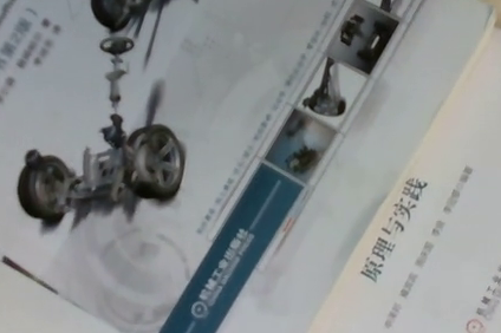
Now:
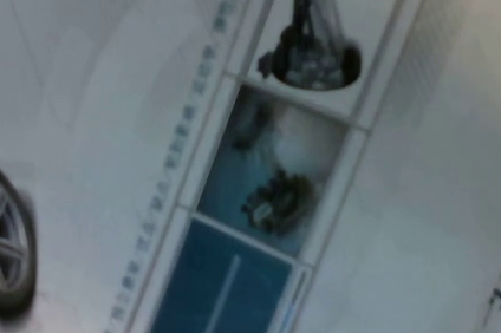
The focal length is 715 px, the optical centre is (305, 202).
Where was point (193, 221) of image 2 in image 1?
[261, 164]
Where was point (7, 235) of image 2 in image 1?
[170, 161]
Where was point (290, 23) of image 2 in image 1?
[318, 87]
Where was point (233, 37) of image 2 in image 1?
[293, 89]
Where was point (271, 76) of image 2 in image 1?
[307, 107]
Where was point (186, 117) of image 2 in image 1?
[266, 119]
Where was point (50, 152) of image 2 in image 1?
[199, 126]
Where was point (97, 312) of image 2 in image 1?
[208, 199]
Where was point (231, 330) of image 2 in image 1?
[271, 212]
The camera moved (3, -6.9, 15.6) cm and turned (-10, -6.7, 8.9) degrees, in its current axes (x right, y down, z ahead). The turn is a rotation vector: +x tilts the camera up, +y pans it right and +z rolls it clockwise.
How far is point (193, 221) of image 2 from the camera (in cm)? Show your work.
Same point in image 1: (261, 164)
Lens distortion: small
Corrected for the turn = (261, 164) rotated by (10, 6.7, -8.9) degrees = (329, 38)
Shift in y = 38 - 221 = -183 px
Pixels from centre = 38 - 202 = -164 px
Depth = (focal length × move down - pixels from centre × move ahead) / shift = (715 × (-6.9) - (-164) × 15.6) / (-183) = (-4933.5 - (-2558.4)) / (-183) = -2375.1 / (-183) = 13.0 cm
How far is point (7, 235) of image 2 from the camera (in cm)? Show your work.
Same point in image 1: (170, 161)
Lens distortion: small
Corrected for the turn = (170, 161) rotated by (10, 6.7, -8.9) degrees = (238, 51)
Shift in x = 238 - 7 = 231 px
Pixels from centre = 238 - 305 = -67 px
Depth = (focal length × move right - pixels from centre × move ahead) / shift = (715 × 3 - (-67) × 15.6) / 231 = (2145 - (-1045.2)) / 231 = 3190.2 / 231 = 13.8 cm
